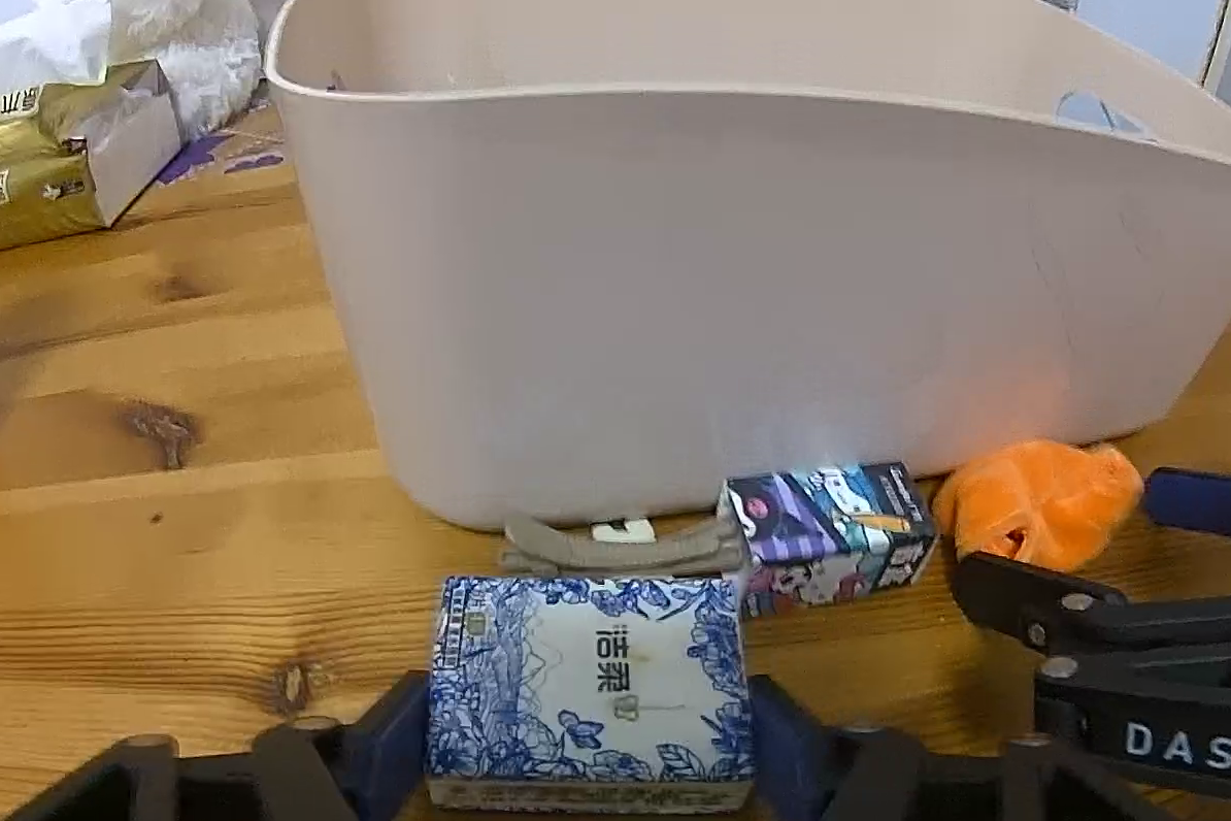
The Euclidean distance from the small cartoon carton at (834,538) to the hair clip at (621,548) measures 5.0 cm.
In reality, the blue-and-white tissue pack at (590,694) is 5.9 cm wide.
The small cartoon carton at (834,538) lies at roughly 16.8 cm from the camera.
